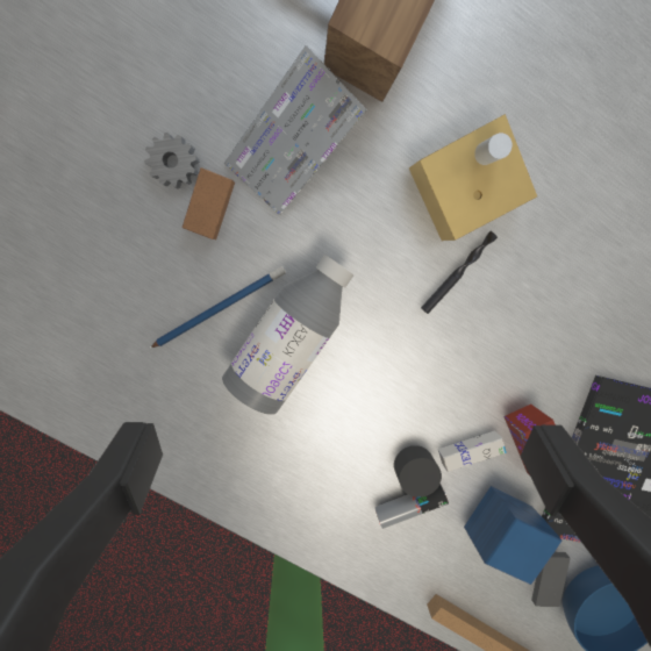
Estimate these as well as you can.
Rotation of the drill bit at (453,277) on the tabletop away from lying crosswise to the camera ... 49°
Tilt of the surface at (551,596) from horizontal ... 0°
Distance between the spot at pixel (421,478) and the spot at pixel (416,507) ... 3.4 cm
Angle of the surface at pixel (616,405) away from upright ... 90°
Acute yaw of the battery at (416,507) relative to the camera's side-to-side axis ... 21°
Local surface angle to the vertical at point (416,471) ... 90°
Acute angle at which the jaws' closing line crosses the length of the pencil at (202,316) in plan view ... 31°
